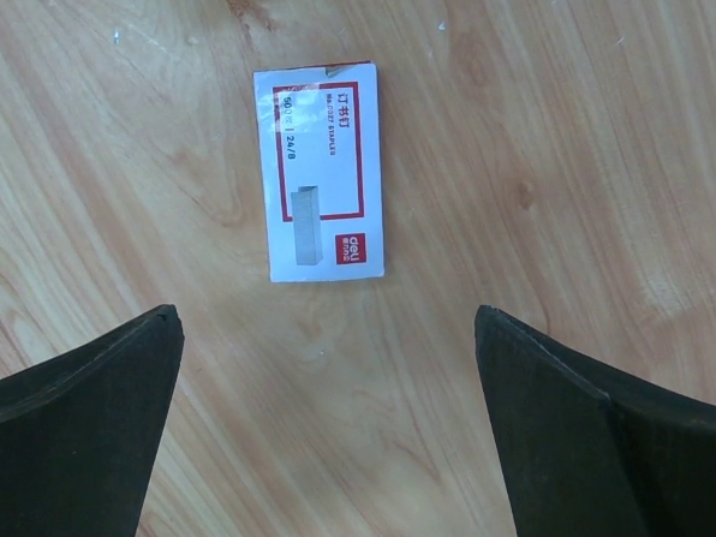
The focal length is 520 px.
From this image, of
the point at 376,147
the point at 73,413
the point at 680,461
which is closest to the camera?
the point at 680,461

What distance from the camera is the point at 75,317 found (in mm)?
185

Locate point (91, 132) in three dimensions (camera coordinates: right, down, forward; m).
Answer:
(-0.091, -0.046, 0.169)

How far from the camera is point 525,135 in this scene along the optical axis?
17.9cm

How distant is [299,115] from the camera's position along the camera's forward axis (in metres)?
0.160

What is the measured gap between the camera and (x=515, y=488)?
0.120 m

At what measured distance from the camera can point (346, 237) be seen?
0.556 feet

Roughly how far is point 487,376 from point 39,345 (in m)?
0.161

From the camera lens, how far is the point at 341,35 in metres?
0.167

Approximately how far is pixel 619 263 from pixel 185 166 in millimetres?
159

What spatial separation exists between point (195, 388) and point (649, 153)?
0.185 meters

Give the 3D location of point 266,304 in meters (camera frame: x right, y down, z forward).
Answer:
(-0.034, 0.013, 0.188)

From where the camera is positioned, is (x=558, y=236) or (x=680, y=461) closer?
(x=680, y=461)

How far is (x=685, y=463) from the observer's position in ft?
0.207

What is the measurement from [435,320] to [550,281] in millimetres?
44

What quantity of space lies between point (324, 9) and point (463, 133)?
6.2 centimetres

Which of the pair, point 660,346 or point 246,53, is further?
point 660,346

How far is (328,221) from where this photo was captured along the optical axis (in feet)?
0.551

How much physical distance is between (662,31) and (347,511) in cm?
21.0

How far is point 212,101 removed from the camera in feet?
0.555

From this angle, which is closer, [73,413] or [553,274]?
[73,413]

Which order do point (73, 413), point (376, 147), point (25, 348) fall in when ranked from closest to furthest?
point (73, 413) < point (376, 147) < point (25, 348)

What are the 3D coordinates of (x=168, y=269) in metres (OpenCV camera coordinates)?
(-0.069, 0.000, 0.183)
